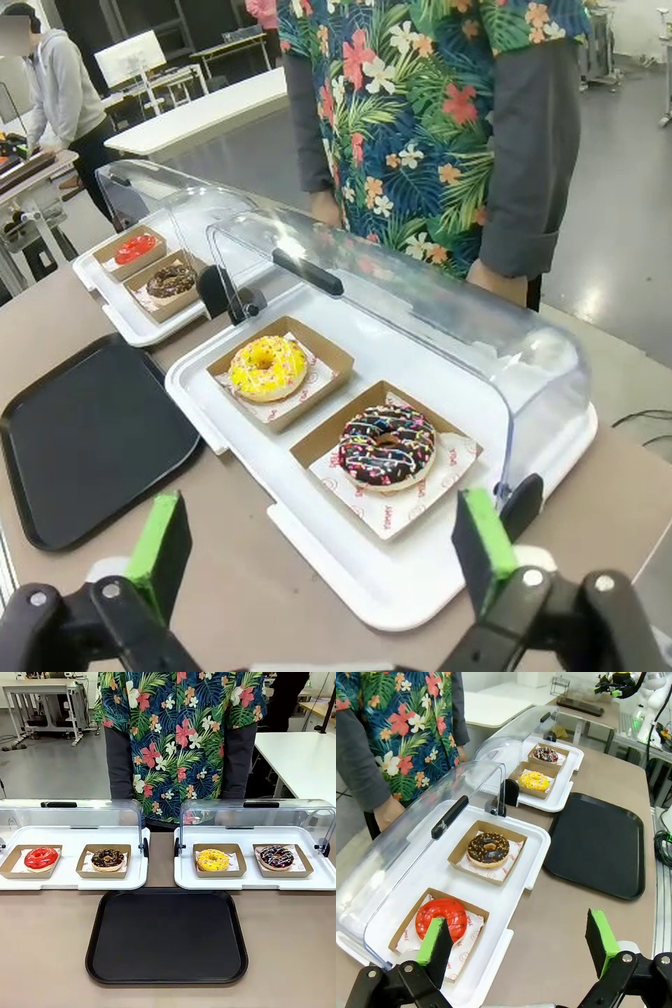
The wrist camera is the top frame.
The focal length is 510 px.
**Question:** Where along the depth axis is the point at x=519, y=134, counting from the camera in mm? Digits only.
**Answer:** 508

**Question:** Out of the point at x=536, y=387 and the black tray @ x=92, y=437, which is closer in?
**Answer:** point at x=536, y=387

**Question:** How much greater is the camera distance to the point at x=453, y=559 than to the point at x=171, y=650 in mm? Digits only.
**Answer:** 326

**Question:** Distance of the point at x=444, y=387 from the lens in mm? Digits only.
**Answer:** 552

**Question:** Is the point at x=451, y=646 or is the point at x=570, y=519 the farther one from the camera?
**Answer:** point at x=570, y=519

